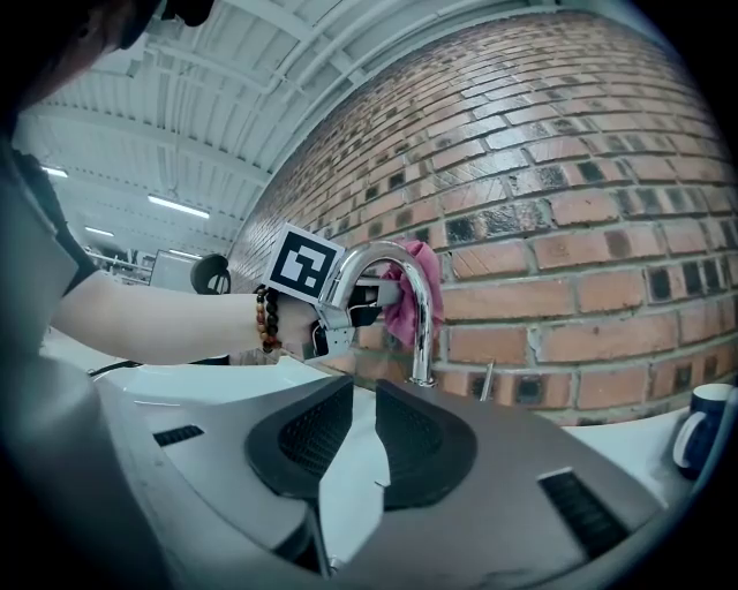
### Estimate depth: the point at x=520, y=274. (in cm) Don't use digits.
twenty centimetres

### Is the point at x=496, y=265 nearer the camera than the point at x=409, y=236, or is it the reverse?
the point at x=496, y=265

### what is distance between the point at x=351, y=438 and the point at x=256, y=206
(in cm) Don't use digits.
two hundred forty-one centimetres

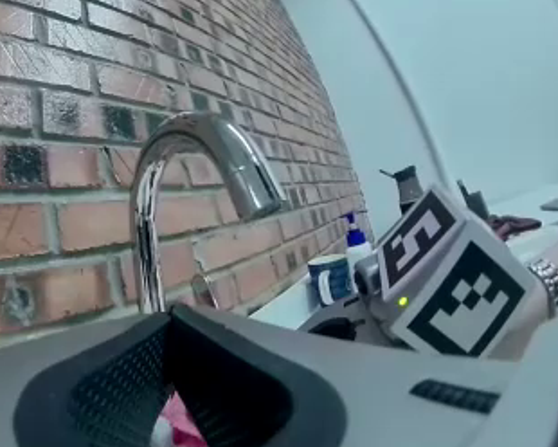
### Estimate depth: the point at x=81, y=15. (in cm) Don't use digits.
twenty-three centimetres

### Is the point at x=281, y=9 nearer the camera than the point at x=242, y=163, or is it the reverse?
the point at x=242, y=163

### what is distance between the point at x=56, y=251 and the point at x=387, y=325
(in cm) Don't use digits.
twenty-six centimetres

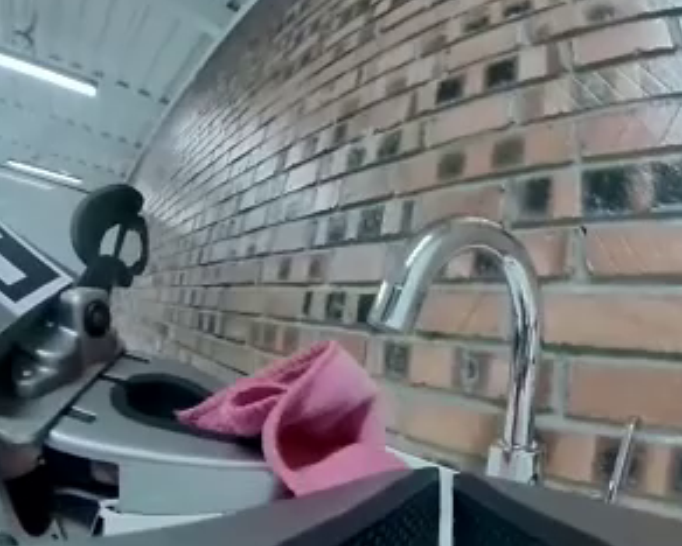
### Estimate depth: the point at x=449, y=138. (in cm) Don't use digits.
forty-two centimetres

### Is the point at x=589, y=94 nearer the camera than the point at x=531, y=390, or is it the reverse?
the point at x=531, y=390

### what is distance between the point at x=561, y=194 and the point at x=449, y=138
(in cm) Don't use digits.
eighteen centimetres

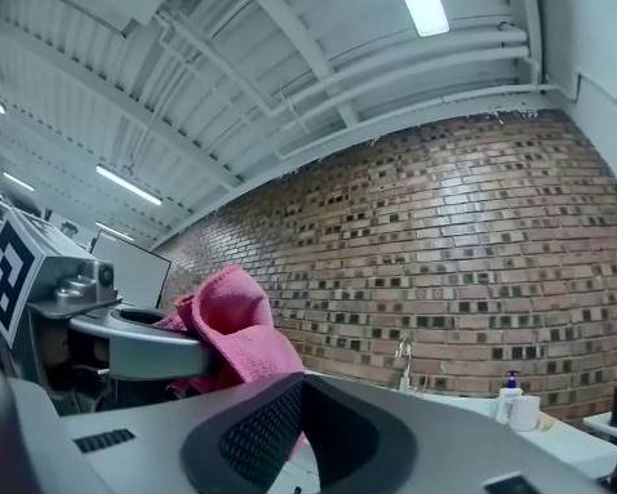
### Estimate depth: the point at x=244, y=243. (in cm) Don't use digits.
one hundred sixty-nine centimetres

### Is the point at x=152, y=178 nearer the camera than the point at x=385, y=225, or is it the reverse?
the point at x=385, y=225

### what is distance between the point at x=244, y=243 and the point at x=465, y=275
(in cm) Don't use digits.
one hundred sixty centimetres

